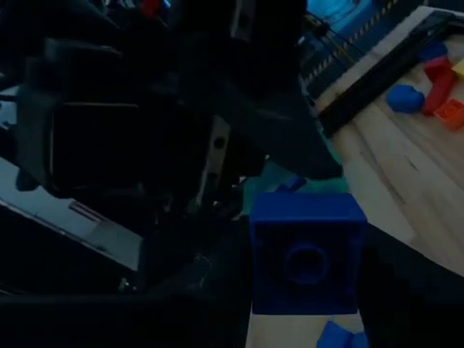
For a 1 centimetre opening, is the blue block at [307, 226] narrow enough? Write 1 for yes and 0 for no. 0
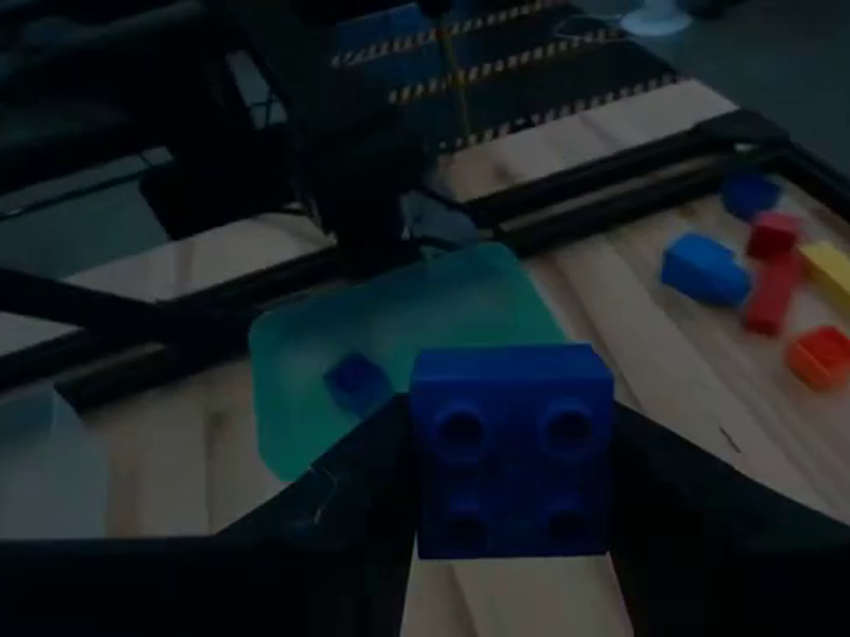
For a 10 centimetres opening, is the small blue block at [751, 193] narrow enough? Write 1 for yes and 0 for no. 1
